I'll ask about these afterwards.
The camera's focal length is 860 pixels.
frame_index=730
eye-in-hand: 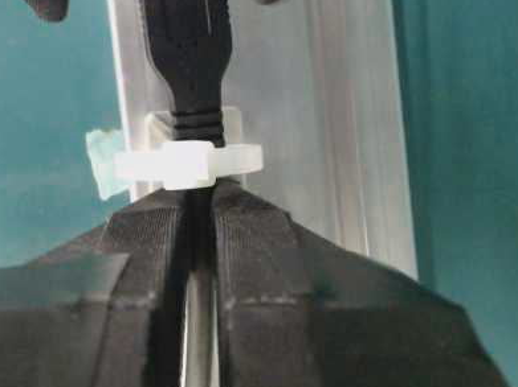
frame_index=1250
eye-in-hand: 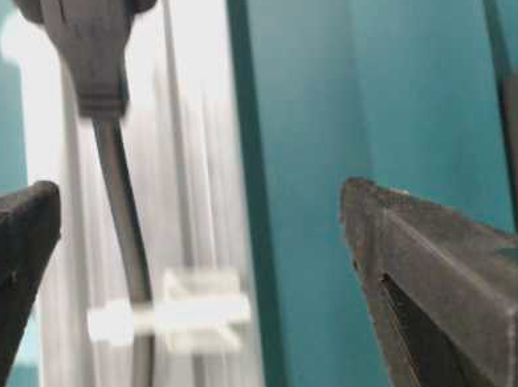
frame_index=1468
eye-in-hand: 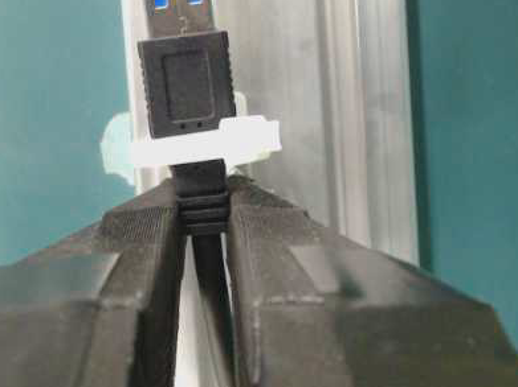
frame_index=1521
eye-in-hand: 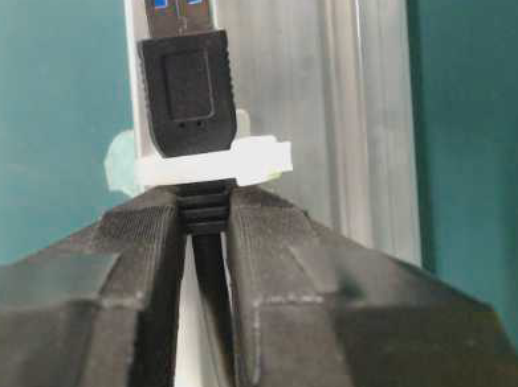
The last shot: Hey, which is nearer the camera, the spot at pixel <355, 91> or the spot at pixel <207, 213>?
the spot at pixel <207, 213>
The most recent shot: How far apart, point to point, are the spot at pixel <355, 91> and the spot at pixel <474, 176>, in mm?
roughly 36 mm
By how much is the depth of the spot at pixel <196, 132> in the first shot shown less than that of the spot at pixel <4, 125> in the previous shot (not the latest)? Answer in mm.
47 mm
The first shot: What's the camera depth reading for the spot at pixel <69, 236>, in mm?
roughly 209 mm
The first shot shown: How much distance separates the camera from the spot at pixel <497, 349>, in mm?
roughly 222 mm
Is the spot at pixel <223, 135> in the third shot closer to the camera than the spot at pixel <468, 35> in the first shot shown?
yes
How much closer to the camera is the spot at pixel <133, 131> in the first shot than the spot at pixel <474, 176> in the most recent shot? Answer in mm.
32 mm
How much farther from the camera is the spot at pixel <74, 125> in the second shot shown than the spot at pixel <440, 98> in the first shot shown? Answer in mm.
38 mm
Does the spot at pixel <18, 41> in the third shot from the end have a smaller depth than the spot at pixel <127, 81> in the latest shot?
no
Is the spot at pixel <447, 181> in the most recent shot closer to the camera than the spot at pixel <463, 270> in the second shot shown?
no
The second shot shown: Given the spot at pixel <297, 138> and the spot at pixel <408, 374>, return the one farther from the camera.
the spot at pixel <297, 138>
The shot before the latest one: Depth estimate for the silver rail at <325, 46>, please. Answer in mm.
roughly 201 mm
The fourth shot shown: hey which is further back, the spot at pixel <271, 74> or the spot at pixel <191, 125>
the spot at pixel <271, 74>
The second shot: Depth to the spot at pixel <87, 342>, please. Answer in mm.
roughly 235 mm
